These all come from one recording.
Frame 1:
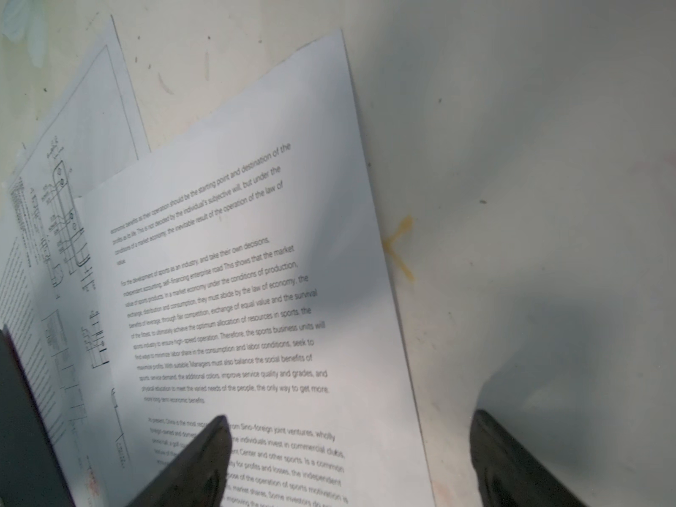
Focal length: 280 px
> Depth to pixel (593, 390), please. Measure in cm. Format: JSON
{"result_cm": 7.8}
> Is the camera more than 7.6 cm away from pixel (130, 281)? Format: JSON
{"result": true}
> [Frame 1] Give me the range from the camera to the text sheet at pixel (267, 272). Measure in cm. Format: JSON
{"result_cm": 13.1}
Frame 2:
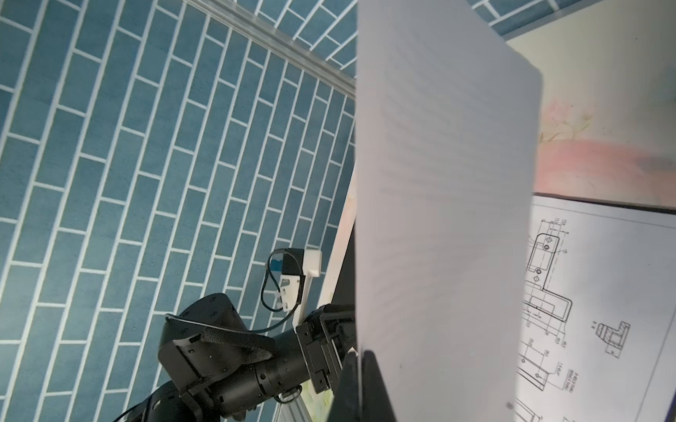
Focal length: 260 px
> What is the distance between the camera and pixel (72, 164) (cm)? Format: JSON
{"result_cm": 47.9}
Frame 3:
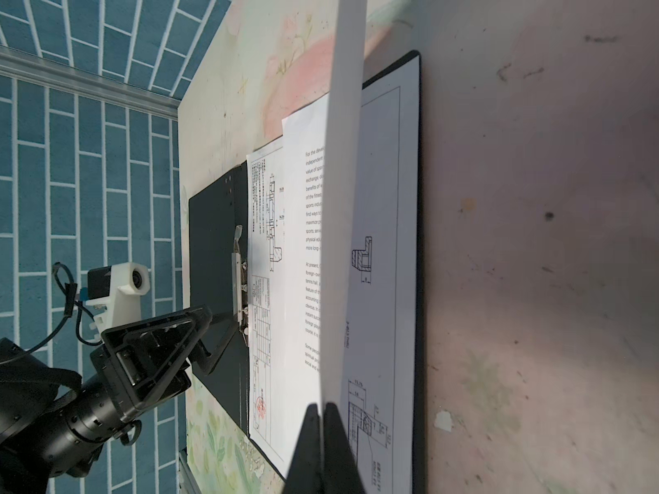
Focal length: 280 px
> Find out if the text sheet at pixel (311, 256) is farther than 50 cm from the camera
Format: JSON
{"result": false}
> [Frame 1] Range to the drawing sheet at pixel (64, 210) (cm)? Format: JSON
{"result_cm": 22.0}
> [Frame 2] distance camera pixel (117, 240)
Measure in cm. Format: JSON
{"result_cm": 51.6}
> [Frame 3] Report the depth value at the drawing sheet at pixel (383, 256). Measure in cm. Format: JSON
{"result_cm": 17.2}
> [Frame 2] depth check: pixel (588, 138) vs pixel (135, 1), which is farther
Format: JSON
{"result": "pixel (135, 1)"}
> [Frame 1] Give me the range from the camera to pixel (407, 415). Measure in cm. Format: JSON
{"result_cm": 10.4}
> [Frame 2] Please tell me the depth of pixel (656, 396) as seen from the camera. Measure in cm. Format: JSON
{"result_cm": 17.4}
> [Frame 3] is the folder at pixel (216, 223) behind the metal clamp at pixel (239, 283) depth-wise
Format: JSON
{"result": true}
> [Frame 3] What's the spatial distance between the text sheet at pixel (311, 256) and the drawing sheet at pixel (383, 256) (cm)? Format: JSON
{"result_cm": 5.6}
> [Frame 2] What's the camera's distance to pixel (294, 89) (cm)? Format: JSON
{"result_cm": 63.3}
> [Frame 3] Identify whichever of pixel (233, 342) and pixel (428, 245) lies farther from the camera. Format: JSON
{"result": "pixel (233, 342)"}
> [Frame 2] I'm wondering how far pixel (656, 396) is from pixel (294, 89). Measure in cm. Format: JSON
{"result_cm": 69.4}
